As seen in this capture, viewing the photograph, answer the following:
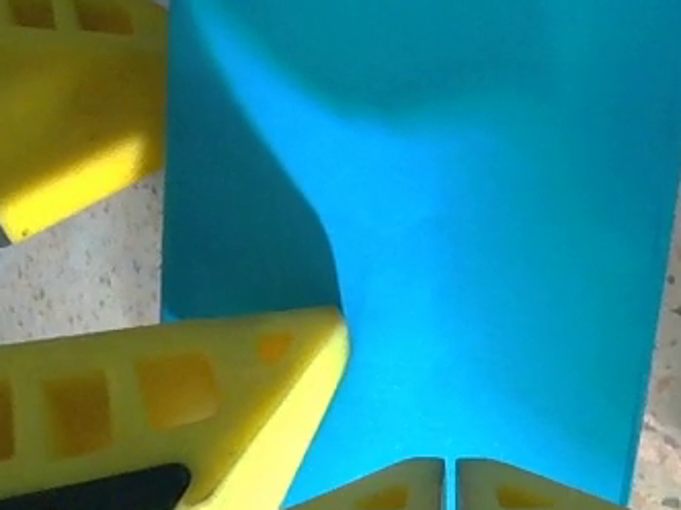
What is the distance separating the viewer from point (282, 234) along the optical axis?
0.133 meters

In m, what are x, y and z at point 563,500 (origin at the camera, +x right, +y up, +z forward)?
(0.022, -0.024, 0.078)

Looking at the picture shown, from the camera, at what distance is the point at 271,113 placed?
0.129 m

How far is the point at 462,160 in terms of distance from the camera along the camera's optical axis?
0.112 meters

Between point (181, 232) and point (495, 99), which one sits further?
point (181, 232)

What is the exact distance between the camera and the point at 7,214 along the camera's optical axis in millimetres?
167

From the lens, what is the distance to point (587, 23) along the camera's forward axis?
9.9 centimetres

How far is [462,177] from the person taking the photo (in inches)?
4.44

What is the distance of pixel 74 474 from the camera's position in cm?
9.6

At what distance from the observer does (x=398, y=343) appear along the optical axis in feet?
0.402

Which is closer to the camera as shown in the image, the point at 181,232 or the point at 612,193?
the point at 612,193

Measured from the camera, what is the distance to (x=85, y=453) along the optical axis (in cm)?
9.8

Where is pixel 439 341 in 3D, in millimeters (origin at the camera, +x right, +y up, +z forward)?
(15, -13, 119)

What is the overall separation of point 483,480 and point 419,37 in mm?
62

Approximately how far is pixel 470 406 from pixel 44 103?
92mm

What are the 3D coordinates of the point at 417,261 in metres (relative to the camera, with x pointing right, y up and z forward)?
(0.012, -0.001, 0.119)

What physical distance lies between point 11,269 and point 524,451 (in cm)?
22.8

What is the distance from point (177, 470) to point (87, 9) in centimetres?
9.2

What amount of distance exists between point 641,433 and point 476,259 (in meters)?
0.032

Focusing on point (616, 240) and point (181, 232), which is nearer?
point (616, 240)
